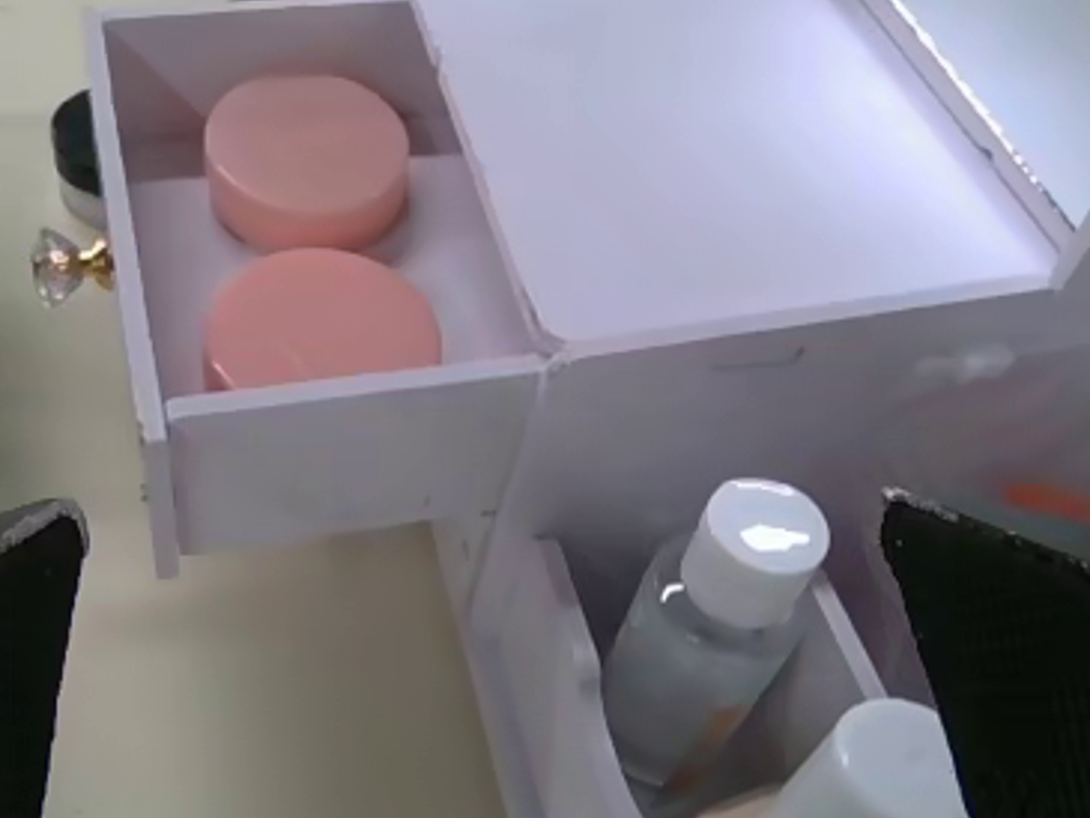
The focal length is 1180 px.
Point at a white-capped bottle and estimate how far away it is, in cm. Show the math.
Location: (709, 637)
Endpoints: (636, 595), (780, 667)
Span in the image = sqrt((780 - 636)**2 + (667 - 595)**2) = 161 px
Real span ~ 3.1 cm
Distance = focal length * real span / span in the image = 1180 * 3.1 / 161 = 22.7 cm
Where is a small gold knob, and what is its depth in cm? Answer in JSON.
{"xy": [64, 264], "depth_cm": 26.9}
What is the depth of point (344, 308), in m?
0.270
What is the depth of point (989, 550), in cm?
8.8
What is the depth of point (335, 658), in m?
0.313
